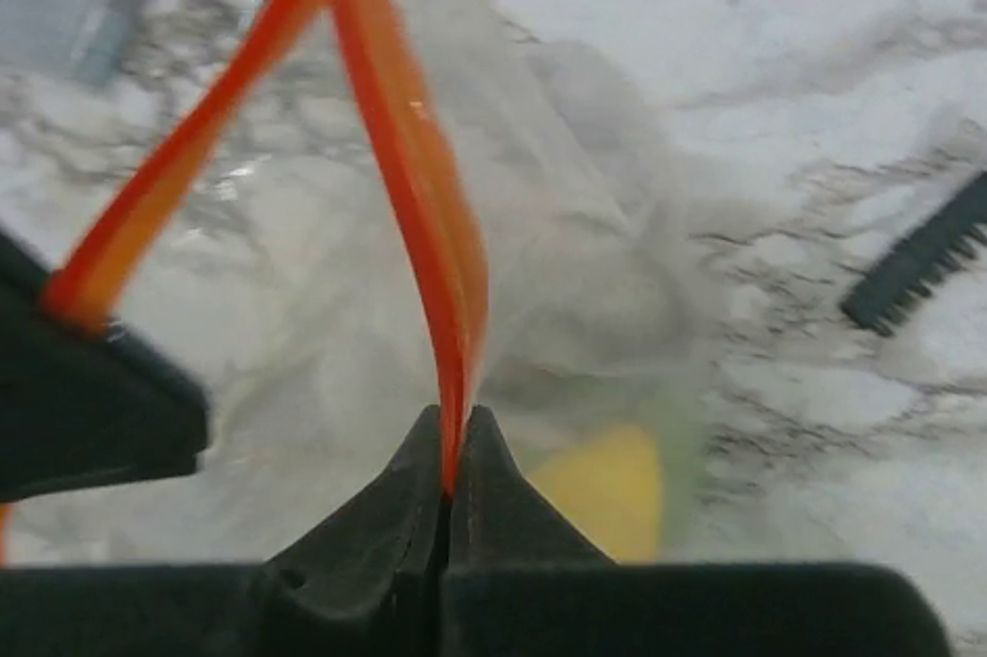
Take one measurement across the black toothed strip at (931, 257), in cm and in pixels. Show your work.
True size ≈ 2.1 cm
Edge pixels: (910, 233), (946, 274)
Size in pixels = √((946 - 910)² + (274 - 233)²) = 55 px
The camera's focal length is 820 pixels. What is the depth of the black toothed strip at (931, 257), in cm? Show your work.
Distance from the camera = focal length × true size / size in pixels = 820 × 2.1 / 55 = 31.3 cm
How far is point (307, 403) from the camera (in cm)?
42.6
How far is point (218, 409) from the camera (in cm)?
44.5
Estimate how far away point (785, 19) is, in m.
0.361
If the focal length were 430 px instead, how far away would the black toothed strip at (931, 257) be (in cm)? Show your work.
Distance from the camera = focal length × true size / size in pixels = 430 × 2.1 / 55 = 16.4 cm
